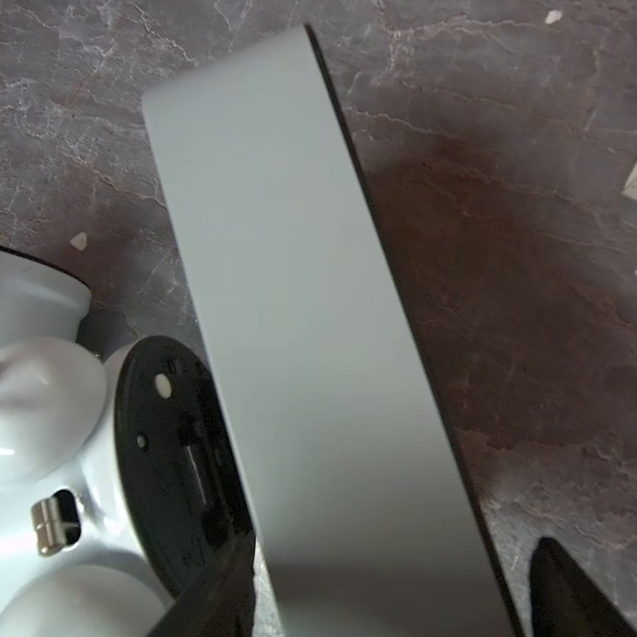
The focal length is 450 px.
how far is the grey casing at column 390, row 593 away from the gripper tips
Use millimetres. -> 13 mm.
